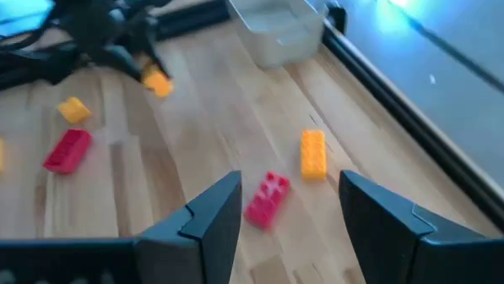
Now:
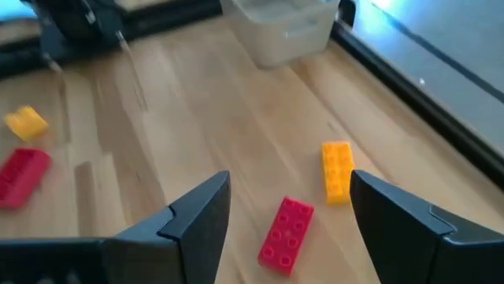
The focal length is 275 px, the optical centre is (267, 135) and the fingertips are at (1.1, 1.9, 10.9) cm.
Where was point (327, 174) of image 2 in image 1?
[303, 155]
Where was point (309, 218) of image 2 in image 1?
[285, 187]
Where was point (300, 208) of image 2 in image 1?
[279, 179]
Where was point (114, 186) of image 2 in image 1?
[139, 161]
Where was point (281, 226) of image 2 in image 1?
[262, 192]
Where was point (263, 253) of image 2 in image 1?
[248, 210]
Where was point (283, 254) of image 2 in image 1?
[263, 212]
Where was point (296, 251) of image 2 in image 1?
[274, 210]
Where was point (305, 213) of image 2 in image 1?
[282, 183]
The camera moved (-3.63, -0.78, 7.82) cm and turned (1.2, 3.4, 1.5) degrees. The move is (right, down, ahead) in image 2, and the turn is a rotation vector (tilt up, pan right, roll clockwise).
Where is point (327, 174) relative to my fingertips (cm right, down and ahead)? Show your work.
In image 1: (303, 155)
Lens distortion: small
Without the rotation = (303, 155) rotated by (-1.2, -3.4, -1.5) degrees = (287, 160)
Parallax in x = 287 − 327 = -40 px
Pixels from centre = 287 − 267 = 20 px
Depth = (focal length × move right − pixels from centre × move ahead) ÷ parallax = (275 × (-3.63) − 20 × 7.82) ÷ (-40) = (-998.25 − 156.4) ÷ (-40) = -1154.65 ÷ (-40) = 28.9 cm
Right of the camera = (x − centre x) × depth ÷ focal length = (327 − 267) × 28.9 ÷ 275 = 6.3 cm
Down from the camera = (y − centre y) × depth ÷ focal length = (174 − 135) × 28.9 ÷ 275 = 4.1 cm
From the fingertips = (right, down, depth) − fingertips = (6.3, 4.1, 28.9) − (1.1, 1.9, 10.9) = (5.2, 2.2, 18.0) cm
Is that point where the fingertips would close? no
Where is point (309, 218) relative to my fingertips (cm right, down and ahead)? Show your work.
In image 1: (285, 187)
Lens distortion: small
Without the rotation = (285, 187) rotated by (-1.2, -3.4, -1.5) degrees = (270, 193)
Parallax in x = 270 − 309 = -39 px
Pixels from centre = 270 − 267 = 3 px
Depth = (focal length × move right − pixels from centre × move ahead) ÷ parallax = (275 × (-3.63) − 3 × 7.82) ÷ (-39) = (-998.25 − 23.46) ÷ (-39) = -1021.71 ÷ (-39) = 26.2 cm
Right of the camera = (x − centre x) × depth ÷ focal length = (309 − 267) × 26.2 ÷ 275 = 4.0 cm
Down from the camera = (y − centre y) × depth ÷ focal length = (218 − 135) × 26.2 ÷ 275 = 7.9 cm
From the fingertips = (right, down, depth) − fingertips = (4.0, 7.9, 26.2) − (1.1, 1.9, 10.9) = (2.9, 6.0, 15.3) cm
Is that point where the fingertips would close? no
